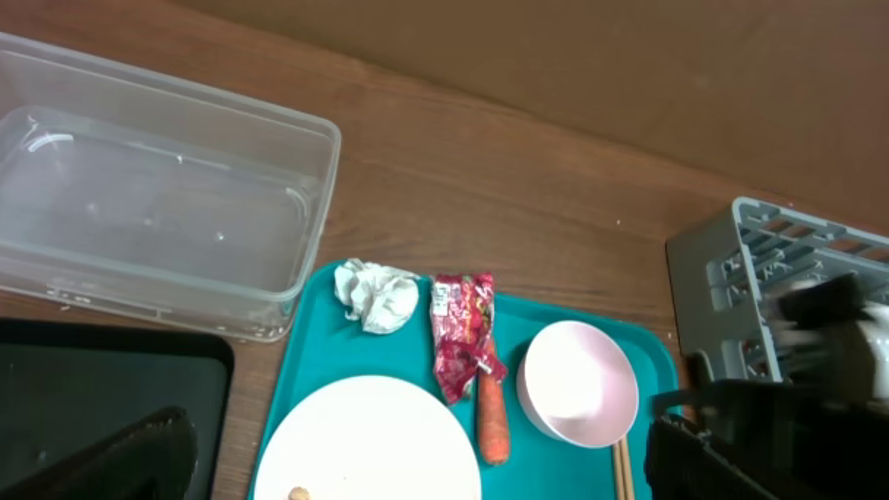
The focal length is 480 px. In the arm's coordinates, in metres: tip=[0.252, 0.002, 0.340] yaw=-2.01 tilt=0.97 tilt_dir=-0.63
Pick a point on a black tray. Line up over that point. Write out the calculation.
Black tray: at (85, 408)
Going straight down, the gripper lands at: (307, 492)
Gap right in the picture ≈ -0.182 m
Gap up in the picture ≈ 0.058 m
Picture right, in the arm's axes = (cos(yaw), sin(yaw)) = (cos(-2.01), sin(-2.01)) = (-0.425, -0.905)
Picture up, in the arm's axes = (-sin(yaw), cos(yaw)) = (0.905, -0.425)
Move = gap right × picture right + gap up × picture up = -0.182 × (-0.425, -0.905) + 0.058 × (0.905, -0.425) = (0.130, 0.140) m
Goal = tip + move = (0.252, 0.002) + (0.130, 0.140) = (0.382, 0.142) m
Distance to move = √(0.130² + 0.140²) = 0.191 m
Already lined up (within 0.02 m)? 0.191 ≥ 0.02, so no
